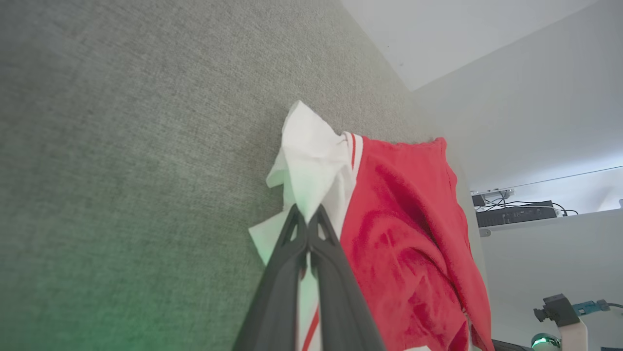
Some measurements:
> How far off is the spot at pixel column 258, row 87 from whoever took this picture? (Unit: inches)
Approximately 5.7 in.
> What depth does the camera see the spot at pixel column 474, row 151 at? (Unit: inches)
Approximately 33.9 in.
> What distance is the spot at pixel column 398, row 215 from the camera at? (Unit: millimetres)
Approximately 230 mm.
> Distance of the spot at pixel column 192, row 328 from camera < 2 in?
No.
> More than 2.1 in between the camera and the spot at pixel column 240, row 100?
Yes.
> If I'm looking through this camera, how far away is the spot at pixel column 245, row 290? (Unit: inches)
Approximately 4.4 in.
